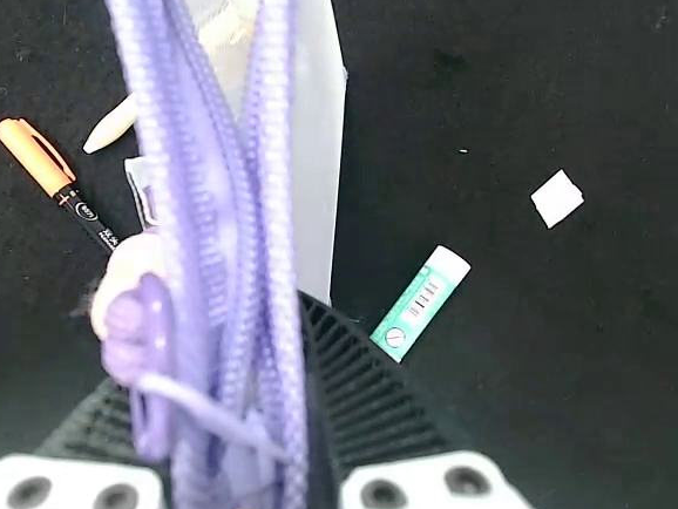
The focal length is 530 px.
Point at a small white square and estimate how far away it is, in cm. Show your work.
Pixel: (557, 196)
Opposite edges: (540, 212), (574, 184)
Size in the image = sqrt((574 - 540)^2 + (212 - 184)^2) = 44 px
True size: about 2.4 cm
Distance = focal length * true size / size in the image = 530 * 2.4 / 44 = 28.9 cm
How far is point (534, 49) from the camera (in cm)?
27.7
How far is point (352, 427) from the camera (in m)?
0.090
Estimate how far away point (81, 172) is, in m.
0.268
